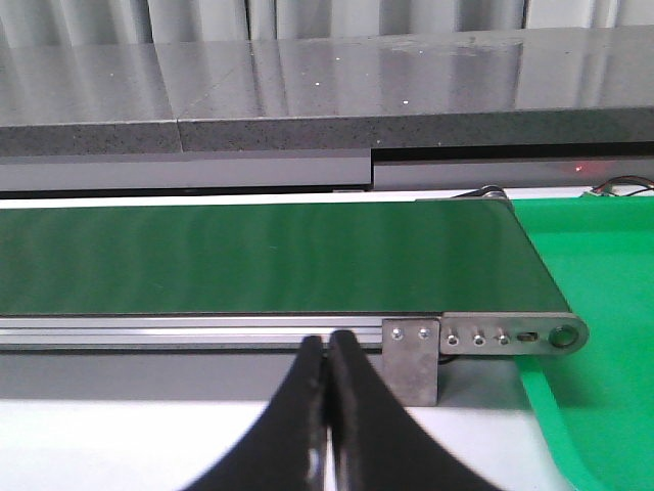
direct distance the surface at [417, 285]–the surface at [298, 309]: 3.0 inches
distance from camera to the surface at [417, 285]: 12.4 inches
distance the surface at [459, 420] to the surface at [372, 30]: 40.7 inches
the surface at [372, 30] vs the surface at [27, 412] nearer: The surface at [27, 412]
measured depth of the surface at [459, 420]: 12.3 inches
greater camera distance (the surface at [298, 309], the surface at [396, 36]): The surface at [396, 36]
distance from camera to the surface at [154, 296]: 12.6 inches
distance the surface at [396, 36] to the surface at [154, 296]: 35.9 inches
